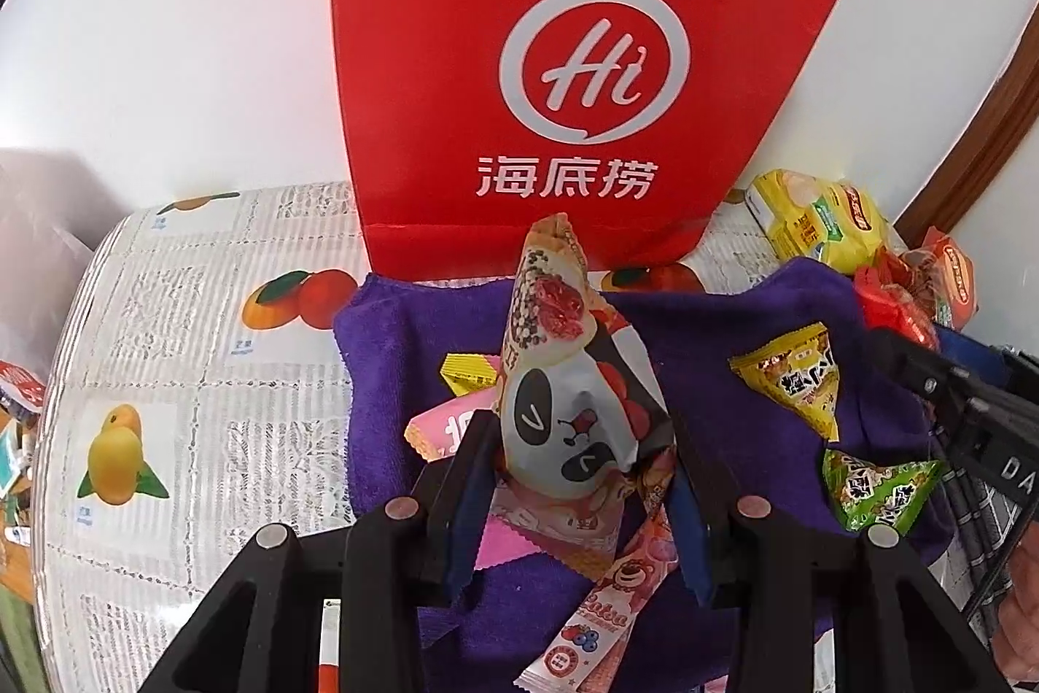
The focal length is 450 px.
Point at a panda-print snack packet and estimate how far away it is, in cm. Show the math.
Position in the image: (581, 405)
Edges: (502, 392), (663, 401)
Size in pixels = √((663 − 502)² + (401 − 392)²) = 161 px
True size ≈ 3.6 cm
Distance from the camera = focal length × true size ÷ size in pixels = 450 × 3.6 ÷ 161 = 10.1 cm
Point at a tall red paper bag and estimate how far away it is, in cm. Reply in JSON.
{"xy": [581, 4], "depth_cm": 14.5}
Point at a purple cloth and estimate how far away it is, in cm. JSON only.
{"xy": [394, 336], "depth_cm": 20.9}
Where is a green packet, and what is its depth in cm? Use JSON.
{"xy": [868, 494], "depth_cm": 19.7}
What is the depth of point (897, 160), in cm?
43.9
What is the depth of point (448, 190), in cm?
21.7
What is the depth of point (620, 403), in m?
0.095
